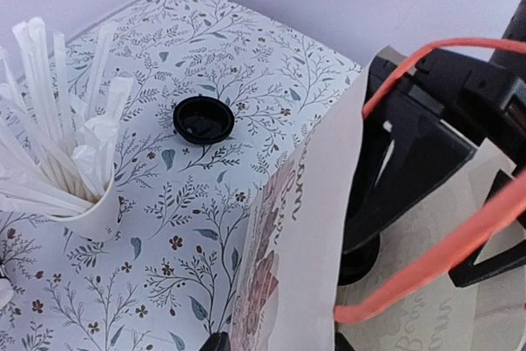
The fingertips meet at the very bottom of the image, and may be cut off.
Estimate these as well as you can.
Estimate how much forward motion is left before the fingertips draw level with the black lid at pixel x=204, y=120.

37.2cm more.

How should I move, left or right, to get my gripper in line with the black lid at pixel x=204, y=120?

I'd say left.

